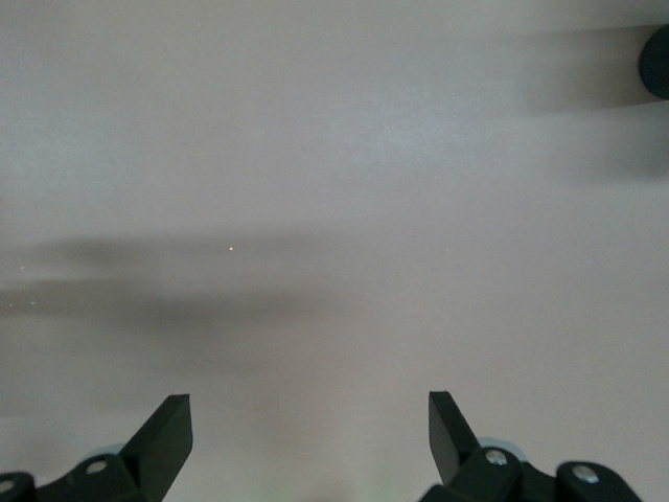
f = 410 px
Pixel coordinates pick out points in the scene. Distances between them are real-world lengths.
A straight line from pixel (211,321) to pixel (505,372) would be 45.1cm long.
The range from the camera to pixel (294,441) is 64.2cm.
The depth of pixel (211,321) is 60.6cm.
